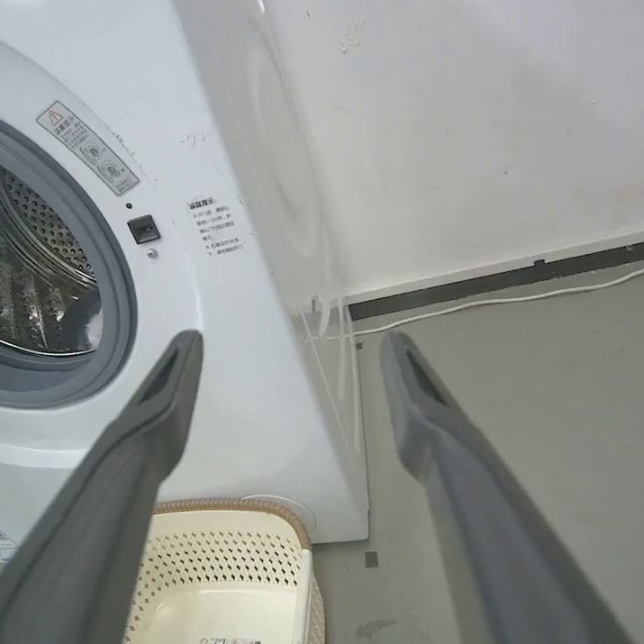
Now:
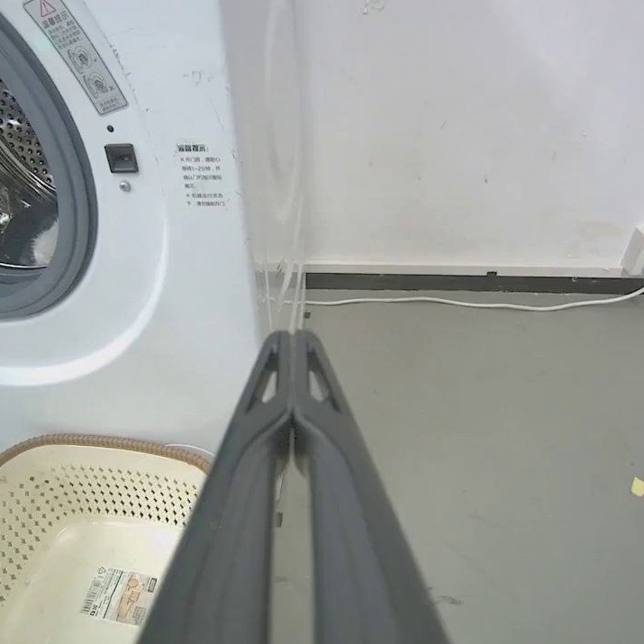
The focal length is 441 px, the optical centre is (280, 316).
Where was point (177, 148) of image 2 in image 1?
[189, 206]
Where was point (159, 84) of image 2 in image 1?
[161, 154]
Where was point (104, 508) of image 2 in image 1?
[195, 576]
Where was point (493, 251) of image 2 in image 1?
[532, 240]
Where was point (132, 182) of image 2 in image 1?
[157, 248]
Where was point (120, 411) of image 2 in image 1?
[190, 471]
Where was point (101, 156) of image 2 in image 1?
[126, 232]
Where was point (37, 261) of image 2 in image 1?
[92, 344]
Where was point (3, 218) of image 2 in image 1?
[59, 315]
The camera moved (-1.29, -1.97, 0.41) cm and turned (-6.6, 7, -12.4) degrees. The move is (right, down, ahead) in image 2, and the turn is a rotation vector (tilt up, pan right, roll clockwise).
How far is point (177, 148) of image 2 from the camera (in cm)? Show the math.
Match in image 1: (189, 206)
Lens distortion: small
Corrected for the turn = (189, 206) rotated by (6.6, -7, 12.4) degrees = (160, 122)
Disparity in y = 122 - 148 = -26 px
Pixels from centre = 122 - 316 = -194 px
Depth = (focal length × move down - pixels from centre × move ahead) / disparity = (441 × (-1.97) - (-194) × 0.41) / (-26) = (-868.77 - (-79.54)) / (-26) = -789.23 / (-26) = 30.4 cm
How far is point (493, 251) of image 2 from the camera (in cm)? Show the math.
Match in image 1: (532, 240)
Lens distortion: small
Corrected for the turn = (532, 240) rotated by (6.6, -7, 12.4) degrees = (484, 242)
Disparity in x = 484 - 493 = -9 px, too small to triangulate
Estimated depth ≈ 89.6 cm
